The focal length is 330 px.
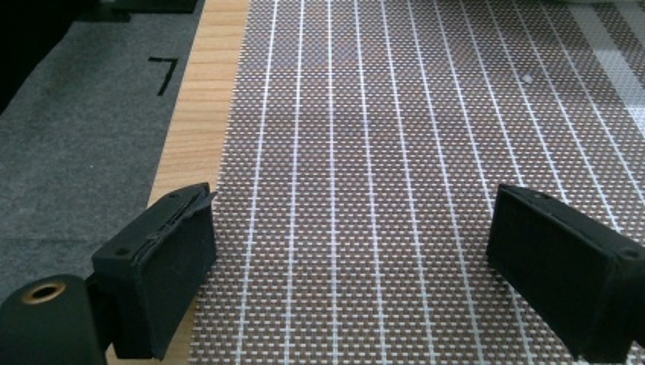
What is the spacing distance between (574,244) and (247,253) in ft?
0.265

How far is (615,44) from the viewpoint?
0.143m

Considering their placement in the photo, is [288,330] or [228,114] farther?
[228,114]

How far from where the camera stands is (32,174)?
848mm

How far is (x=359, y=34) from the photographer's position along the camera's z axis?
0.146 meters

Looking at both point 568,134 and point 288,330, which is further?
point 568,134

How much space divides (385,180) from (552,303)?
5.7cm

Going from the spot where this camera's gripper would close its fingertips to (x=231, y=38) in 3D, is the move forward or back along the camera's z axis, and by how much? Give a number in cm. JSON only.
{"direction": "forward", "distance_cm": 3.2}

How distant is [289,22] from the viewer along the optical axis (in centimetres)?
15.0

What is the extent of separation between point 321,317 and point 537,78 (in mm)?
126

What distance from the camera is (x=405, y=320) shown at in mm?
90

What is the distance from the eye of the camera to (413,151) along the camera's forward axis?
0.116m

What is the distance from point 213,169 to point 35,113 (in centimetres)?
116.3

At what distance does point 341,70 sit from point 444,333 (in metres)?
0.101

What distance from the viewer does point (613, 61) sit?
0.138 metres

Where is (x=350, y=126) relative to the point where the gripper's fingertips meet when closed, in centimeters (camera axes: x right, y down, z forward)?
(0.1, -2.8, 0.8)

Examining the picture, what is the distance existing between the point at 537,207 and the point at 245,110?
9.9cm

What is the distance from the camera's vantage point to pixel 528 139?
119 mm

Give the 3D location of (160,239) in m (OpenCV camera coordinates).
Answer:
(-0.032, 0.011, 0.064)

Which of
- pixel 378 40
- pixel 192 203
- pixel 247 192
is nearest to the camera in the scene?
pixel 192 203

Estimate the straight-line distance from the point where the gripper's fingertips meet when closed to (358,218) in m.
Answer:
0.010

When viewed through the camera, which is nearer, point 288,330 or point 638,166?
point 288,330

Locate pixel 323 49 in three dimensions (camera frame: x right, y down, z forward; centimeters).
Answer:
(0.0, -5.7, 14.1)

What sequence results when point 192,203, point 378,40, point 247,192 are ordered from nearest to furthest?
point 192,203
point 247,192
point 378,40

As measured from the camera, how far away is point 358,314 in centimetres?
9.1

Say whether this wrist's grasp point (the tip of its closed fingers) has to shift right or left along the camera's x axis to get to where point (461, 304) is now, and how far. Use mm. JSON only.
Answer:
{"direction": "right", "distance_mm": 29}

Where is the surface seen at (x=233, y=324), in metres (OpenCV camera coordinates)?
(-0.024, 0.039, 0.090)
